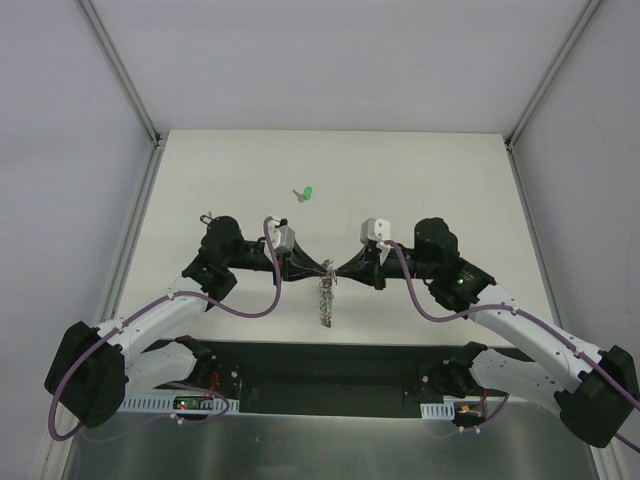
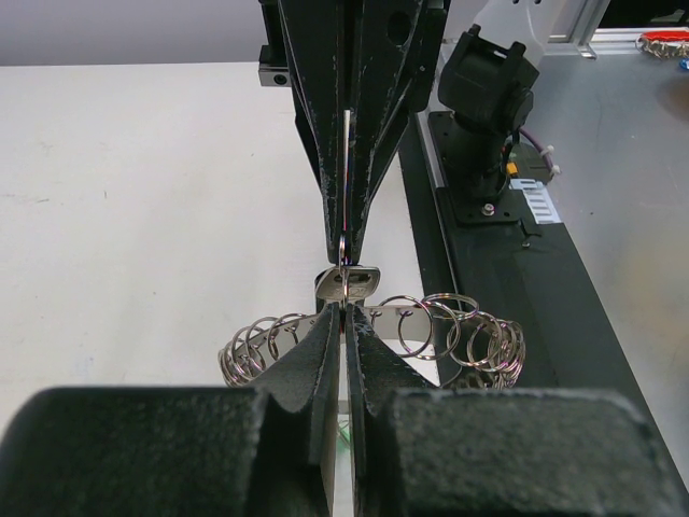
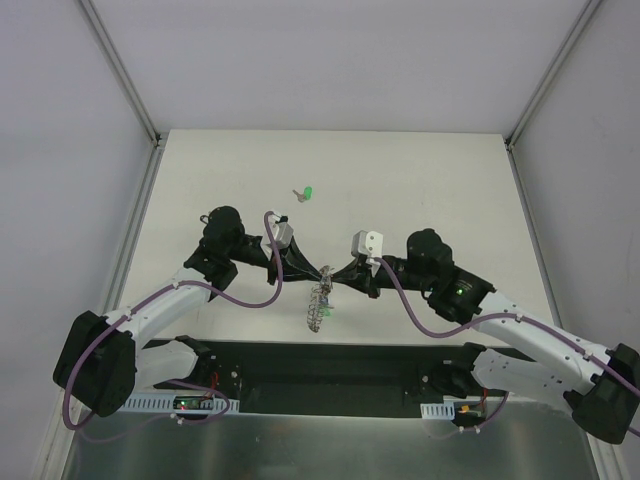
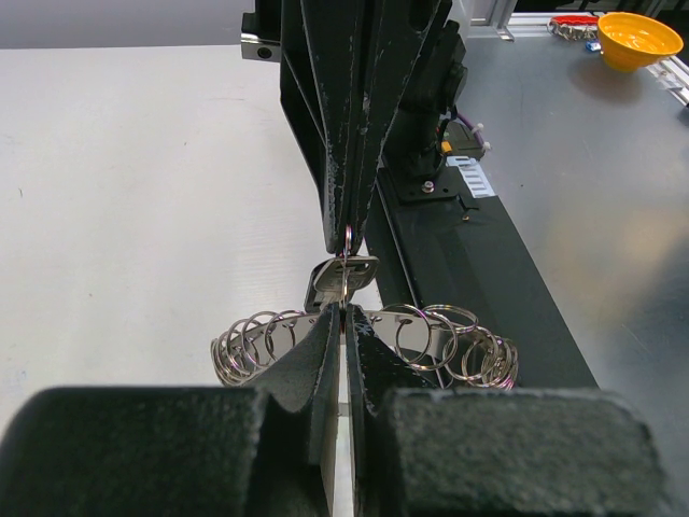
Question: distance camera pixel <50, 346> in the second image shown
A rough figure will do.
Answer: about 37 centimeters

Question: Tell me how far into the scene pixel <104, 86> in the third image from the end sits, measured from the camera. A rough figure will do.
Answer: about 61 centimeters

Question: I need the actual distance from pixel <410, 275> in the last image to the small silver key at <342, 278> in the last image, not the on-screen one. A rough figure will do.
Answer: about 27 centimeters

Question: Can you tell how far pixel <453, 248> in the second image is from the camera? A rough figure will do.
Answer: about 44 centimeters

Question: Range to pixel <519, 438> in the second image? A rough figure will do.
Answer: about 3 centimeters

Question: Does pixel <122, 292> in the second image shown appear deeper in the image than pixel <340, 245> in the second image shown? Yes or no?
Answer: yes

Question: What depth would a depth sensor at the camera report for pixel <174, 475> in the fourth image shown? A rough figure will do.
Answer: about 3 centimeters

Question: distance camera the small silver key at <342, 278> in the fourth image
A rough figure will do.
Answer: about 16 centimeters

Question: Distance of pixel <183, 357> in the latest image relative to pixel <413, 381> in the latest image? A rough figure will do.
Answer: about 31 centimeters

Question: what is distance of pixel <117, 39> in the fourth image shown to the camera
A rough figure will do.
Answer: about 63 centimeters

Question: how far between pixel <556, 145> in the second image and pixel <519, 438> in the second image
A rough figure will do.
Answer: about 59 centimeters

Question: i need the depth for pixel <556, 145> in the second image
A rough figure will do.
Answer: about 54 centimeters

